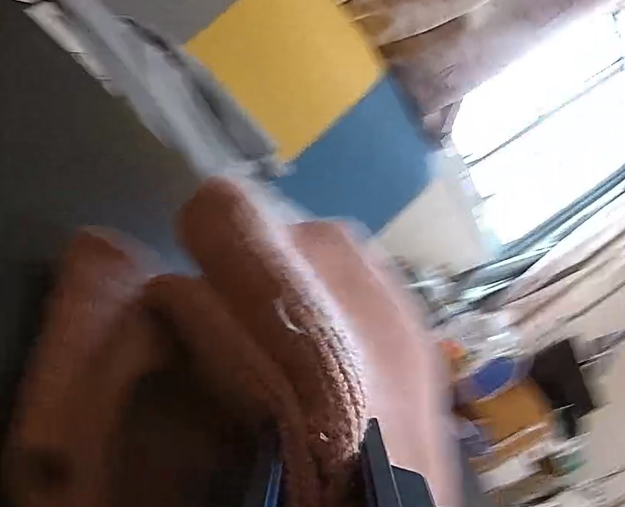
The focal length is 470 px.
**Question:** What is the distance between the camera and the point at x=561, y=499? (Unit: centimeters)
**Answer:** 254.0 cm

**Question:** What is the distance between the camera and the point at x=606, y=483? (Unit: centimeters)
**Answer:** 246.5 cm

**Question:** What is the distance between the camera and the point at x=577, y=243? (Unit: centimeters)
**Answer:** 180.4 cm

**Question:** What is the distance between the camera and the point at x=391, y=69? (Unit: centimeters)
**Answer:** 123.0 cm

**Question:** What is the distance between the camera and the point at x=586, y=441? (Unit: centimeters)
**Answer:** 268.2 cm

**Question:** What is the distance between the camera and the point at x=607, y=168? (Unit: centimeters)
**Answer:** 190.7 cm

